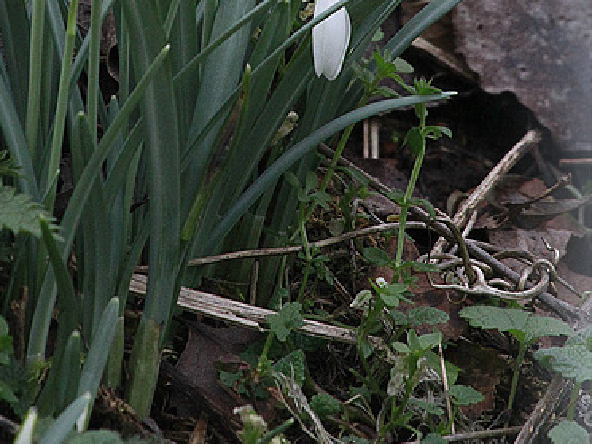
> Could you estimate how far the narrow green leaf at (314, 144) is from the camera in centimetres?
28.0 centimetres
> What depth would a depth sensor at the camera report for the clump of snowdrops in centimetres?
26.8 centimetres
> I want to know how far the green flower stem at (38, 5) is from the camera. Answer in centimetres.
24.7 centimetres
